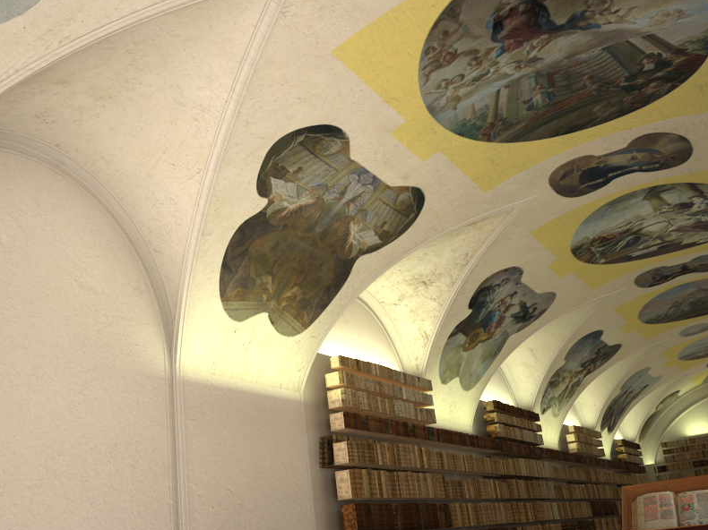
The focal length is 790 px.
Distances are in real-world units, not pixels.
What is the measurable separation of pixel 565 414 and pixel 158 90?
21137mm

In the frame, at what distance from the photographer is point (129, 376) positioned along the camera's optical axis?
32.9 ft

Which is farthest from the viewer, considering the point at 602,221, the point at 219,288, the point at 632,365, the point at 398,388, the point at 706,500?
the point at 632,365

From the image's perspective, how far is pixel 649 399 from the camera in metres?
36.2

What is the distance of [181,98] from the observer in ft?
30.7

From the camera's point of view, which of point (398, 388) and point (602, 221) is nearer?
point (398, 388)

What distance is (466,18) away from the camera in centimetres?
968

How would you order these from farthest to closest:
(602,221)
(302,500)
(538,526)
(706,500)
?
(538,526) → (602,221) → (302,500) → (706,500)

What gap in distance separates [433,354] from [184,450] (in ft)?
26.3

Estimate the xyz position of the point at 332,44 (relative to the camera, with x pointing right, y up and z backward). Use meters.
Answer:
(-0.25, 2.62, -9.41)

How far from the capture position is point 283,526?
39.0ft

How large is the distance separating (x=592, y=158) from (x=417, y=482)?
678 centimetres

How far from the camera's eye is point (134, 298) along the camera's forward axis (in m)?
10.5

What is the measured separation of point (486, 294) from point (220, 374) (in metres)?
7.74

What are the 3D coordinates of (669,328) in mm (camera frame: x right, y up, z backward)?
(10392, -2087, -26590)

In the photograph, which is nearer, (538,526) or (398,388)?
(398,388)

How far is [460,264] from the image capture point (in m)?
16.1

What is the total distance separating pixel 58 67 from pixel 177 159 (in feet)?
7.10

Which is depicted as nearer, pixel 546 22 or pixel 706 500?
pixel 706 500

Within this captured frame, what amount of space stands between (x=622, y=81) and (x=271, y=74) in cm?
530

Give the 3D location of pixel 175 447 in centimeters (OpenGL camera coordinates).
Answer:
(-235, -240, -1039)

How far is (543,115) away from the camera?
40.0ft

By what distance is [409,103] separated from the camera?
10.9m
